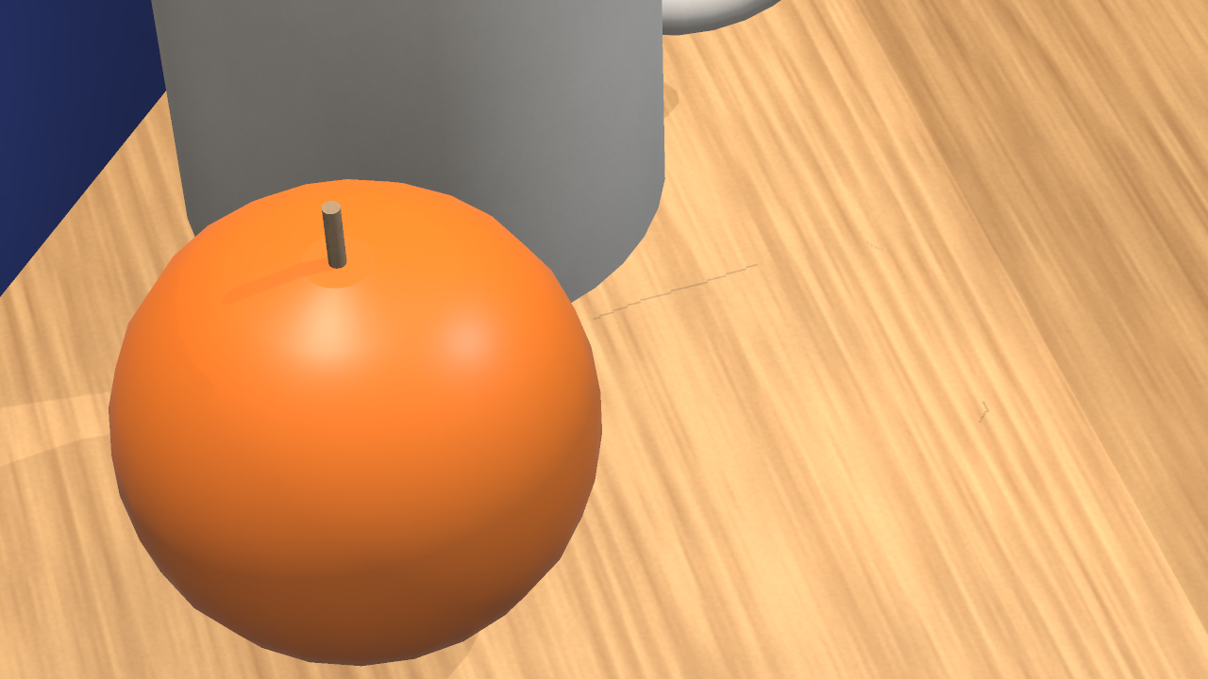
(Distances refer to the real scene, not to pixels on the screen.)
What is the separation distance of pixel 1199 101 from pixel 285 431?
0.631 ft

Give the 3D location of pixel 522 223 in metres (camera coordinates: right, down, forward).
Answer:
(-0.012, -0.018, 0.505)

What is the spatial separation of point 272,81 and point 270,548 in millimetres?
81

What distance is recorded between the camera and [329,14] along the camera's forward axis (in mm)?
470

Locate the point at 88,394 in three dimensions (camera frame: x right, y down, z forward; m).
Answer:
(-0.080, 0.009, 0.513)

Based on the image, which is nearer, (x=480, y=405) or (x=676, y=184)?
(x=480, y=405)

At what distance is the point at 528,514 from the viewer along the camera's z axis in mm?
444

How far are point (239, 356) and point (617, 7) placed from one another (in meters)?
0.091

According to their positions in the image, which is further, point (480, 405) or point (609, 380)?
point (609, 380)

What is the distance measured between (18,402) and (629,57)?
0.357 feet

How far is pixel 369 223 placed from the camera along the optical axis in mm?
448

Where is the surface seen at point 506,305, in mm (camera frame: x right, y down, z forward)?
(-13, -5, 444)

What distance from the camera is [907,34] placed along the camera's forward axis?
22.26 inches

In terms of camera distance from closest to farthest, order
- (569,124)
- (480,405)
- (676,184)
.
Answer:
(480,405) < (569,124) < (676,184)

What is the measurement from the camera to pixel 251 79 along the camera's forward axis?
48.6 cm

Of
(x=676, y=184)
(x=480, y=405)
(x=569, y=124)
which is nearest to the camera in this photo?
(x=480, y=405)

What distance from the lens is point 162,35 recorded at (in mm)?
503

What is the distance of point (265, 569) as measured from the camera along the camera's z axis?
43.8cm

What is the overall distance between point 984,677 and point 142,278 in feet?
0.501

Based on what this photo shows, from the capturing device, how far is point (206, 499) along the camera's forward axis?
43.7 cm

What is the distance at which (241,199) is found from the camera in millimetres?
508

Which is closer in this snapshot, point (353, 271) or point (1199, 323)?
point (353, 271)

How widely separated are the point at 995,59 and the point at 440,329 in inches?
6.23
